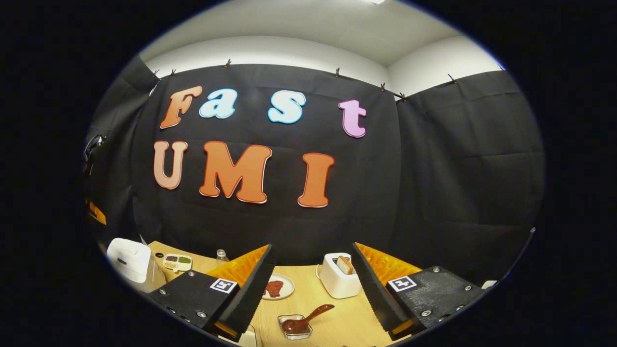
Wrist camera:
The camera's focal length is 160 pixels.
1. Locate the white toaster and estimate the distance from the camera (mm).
(338, 281), 401 mm
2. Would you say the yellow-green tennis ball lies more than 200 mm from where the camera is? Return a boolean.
I don't see the yellow-green tennis ball anywhere in the frame.
